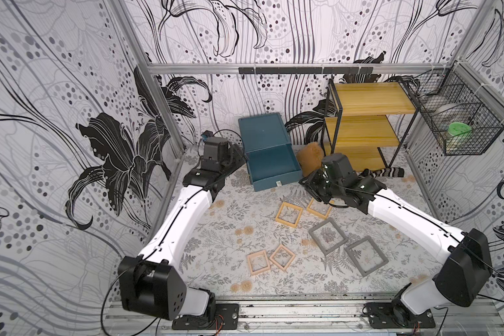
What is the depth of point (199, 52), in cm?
90.2
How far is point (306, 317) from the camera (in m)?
0.755
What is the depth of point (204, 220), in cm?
98.0
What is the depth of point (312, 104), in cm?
109.8
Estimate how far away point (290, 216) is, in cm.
98.4
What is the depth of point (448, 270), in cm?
43.4
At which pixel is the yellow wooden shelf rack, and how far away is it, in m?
(394, 99), 0.992 m
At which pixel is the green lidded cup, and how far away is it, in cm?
(458, 134), 73.2 cm
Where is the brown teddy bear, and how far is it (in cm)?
(313, 150), 103.7 cm
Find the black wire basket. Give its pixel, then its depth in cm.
(466, 118), 90.6 cm
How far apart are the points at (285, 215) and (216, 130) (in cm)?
55.7
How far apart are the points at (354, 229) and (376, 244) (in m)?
0.094
